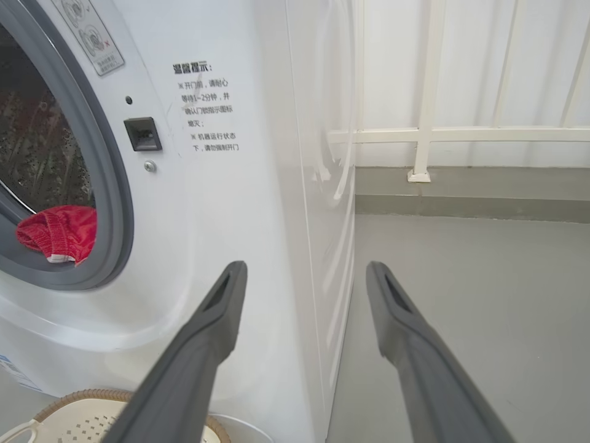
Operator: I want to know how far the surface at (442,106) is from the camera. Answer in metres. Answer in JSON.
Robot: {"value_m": 0.894}
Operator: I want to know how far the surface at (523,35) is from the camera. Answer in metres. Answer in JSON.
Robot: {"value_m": 0.755}
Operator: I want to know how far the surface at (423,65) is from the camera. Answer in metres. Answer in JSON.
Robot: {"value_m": 0.808}
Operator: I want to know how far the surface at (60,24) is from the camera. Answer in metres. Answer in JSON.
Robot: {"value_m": 0.169}
